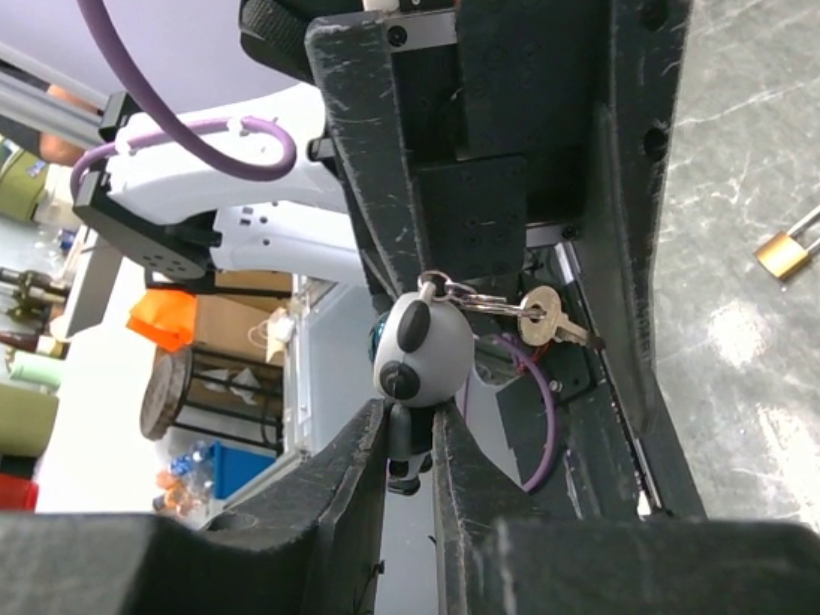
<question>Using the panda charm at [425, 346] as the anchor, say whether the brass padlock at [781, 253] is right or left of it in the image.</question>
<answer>right</answer>
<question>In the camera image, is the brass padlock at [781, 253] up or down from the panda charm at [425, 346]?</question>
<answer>up</answer>
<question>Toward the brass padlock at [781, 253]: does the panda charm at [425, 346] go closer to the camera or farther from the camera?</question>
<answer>farther</answer>
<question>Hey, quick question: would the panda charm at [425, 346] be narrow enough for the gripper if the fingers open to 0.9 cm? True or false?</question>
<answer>False</answer>
